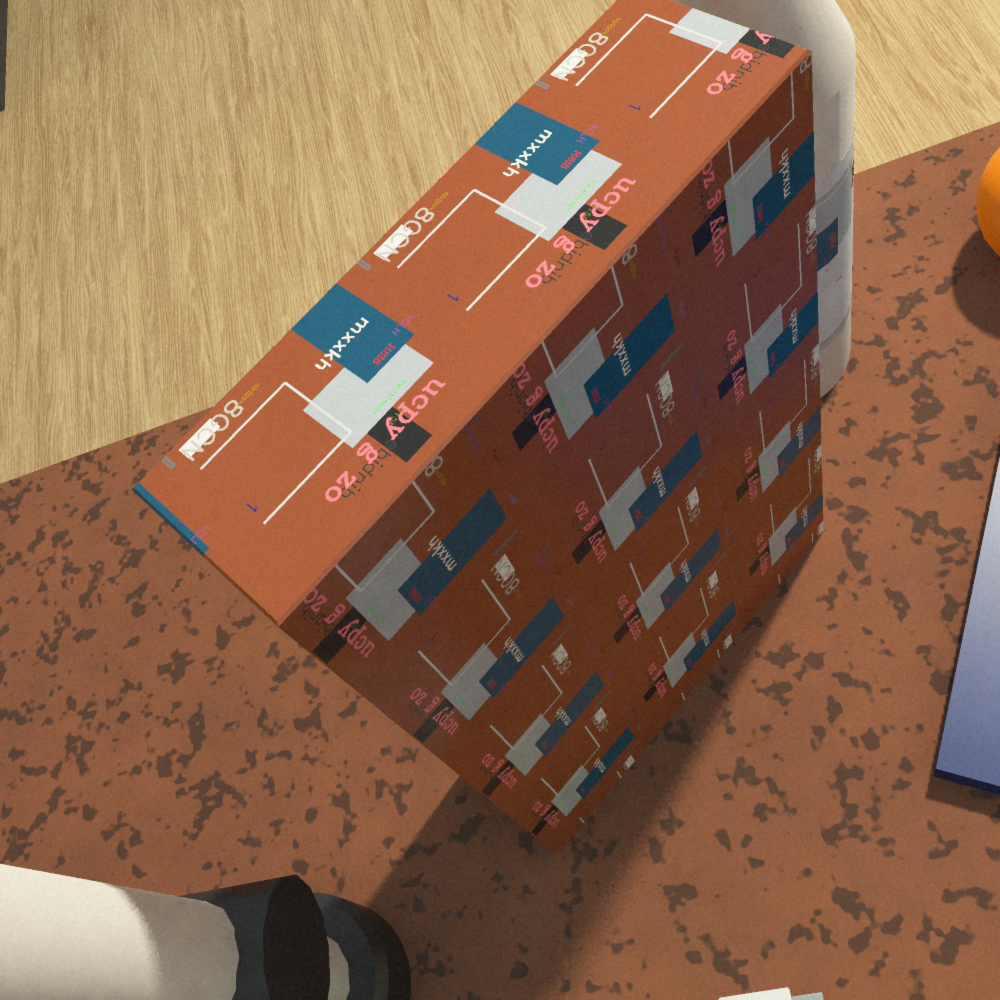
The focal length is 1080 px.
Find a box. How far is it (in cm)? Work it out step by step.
Position in the image: (546, 418)
Edges: (340, 677), (812, 100)
Size in pixels = √((812 − 340)² + (677 − 100)²) = 745 px
Physical size ≈ 19.2 cm
Depth = focal length × physical size ÷ size in pixels = 1080 × 19.2 ÷ 745 = 27.8 cm
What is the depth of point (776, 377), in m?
0.37
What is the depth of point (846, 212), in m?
0.44
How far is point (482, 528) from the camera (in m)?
0.28
